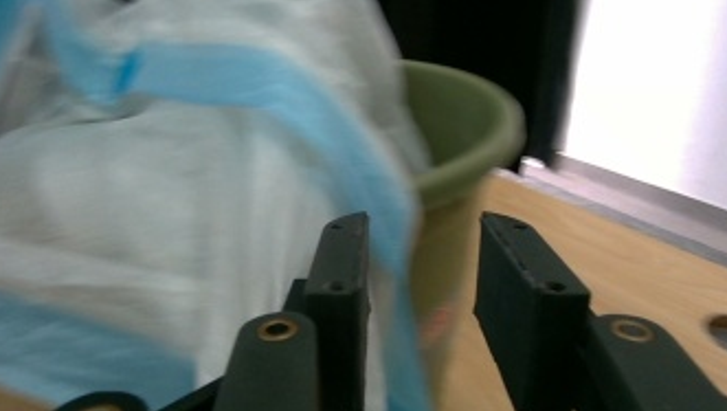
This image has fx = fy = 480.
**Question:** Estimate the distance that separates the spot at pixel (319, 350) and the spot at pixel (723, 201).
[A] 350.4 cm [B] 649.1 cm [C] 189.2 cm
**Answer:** C

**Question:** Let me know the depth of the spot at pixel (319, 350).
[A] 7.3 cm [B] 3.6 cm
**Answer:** A

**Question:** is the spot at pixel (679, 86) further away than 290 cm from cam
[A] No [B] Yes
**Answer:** A

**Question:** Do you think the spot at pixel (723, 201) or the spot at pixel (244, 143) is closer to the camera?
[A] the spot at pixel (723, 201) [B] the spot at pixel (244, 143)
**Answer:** B

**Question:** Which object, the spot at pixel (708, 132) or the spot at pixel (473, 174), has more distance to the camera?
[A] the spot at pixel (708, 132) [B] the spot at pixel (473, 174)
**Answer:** A

